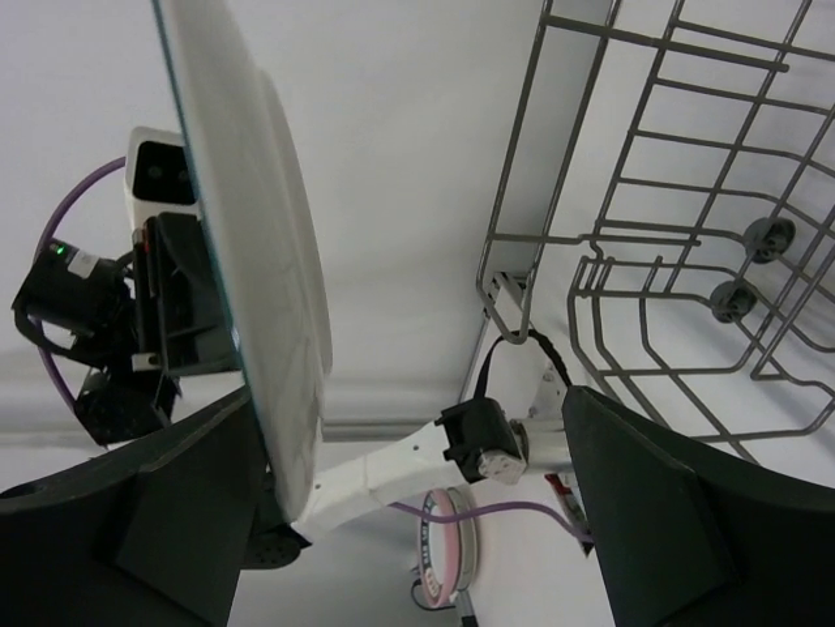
Question: With respect to the gripper, is the rack located at (766,294) located on the left or on the right?
Answer: right

Question: what's the forward distance to the rack located at (766,294) from the fingertips along the gripper's pointing direction
Answer: 7.1 inches

